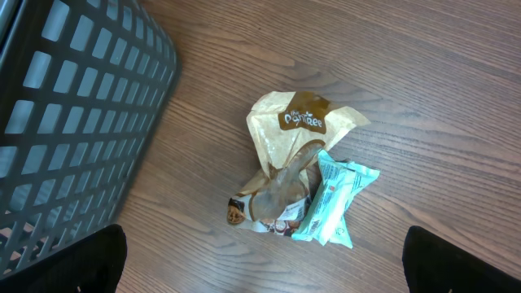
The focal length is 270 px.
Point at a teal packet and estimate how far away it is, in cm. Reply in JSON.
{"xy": [346, 176], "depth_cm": 33.4}
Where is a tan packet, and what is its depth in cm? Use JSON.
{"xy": [299, 124], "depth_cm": 31.3}
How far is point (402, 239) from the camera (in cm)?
8.8
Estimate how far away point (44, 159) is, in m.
0.216
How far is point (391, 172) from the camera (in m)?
0.366
